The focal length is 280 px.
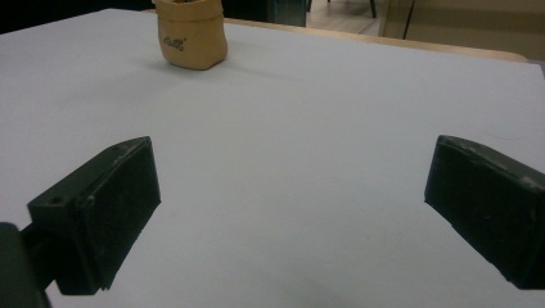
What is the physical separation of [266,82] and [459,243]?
0.235 meters

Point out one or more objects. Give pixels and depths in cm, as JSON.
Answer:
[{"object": "tan sack-shaped holder", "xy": [192, 40], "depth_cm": 32.5}]

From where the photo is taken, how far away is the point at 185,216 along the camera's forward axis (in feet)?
0.575

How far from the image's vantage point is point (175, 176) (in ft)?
0.668

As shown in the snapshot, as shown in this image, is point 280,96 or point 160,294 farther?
point 280,96

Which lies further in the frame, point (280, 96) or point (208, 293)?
point (280, 96)

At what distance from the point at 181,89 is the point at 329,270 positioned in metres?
0.251

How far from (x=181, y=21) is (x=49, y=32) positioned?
1.204 ft

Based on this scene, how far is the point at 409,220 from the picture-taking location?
16.5 cm

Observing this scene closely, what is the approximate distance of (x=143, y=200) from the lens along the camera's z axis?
0.083 metres

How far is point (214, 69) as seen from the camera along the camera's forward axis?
34.9 cm

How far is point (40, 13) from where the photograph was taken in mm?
879

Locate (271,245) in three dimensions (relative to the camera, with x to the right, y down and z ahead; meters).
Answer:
(0.000, 0.052, 0.157)

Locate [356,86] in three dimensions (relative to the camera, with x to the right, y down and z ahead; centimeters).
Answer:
(9.1, -7.2, 29.9)

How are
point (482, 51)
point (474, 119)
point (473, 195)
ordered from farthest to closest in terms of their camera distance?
1. point (482, 51)
2. point (474, 119)
3. point (473, 195)

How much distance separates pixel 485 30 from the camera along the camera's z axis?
3.982 ft

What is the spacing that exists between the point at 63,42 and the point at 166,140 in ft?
1.245

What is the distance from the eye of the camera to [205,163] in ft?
0.699
